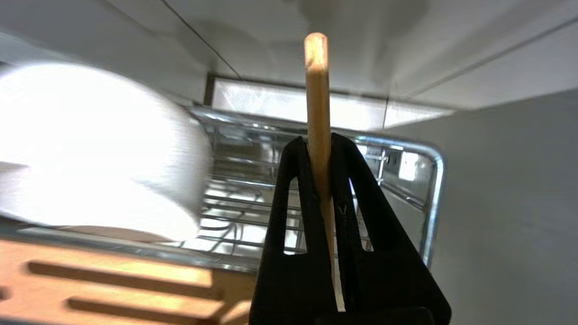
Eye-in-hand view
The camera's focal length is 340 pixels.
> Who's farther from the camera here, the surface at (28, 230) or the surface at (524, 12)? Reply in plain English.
Looking at the surface at (28, 230) and the surface at (524, 12), the one further back is the surface at (524, 12).
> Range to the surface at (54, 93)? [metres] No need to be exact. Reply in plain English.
From the lens, the surface at (54, 93) is about 0.16 m away.
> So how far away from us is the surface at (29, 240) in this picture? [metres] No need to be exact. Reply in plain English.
Along the camera's viewing axis, the surface at (29, 240) is 0.20 m out.
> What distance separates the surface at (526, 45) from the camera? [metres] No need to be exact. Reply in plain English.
The distance from the camera to the surface at (526, 45) is 0.28 m.
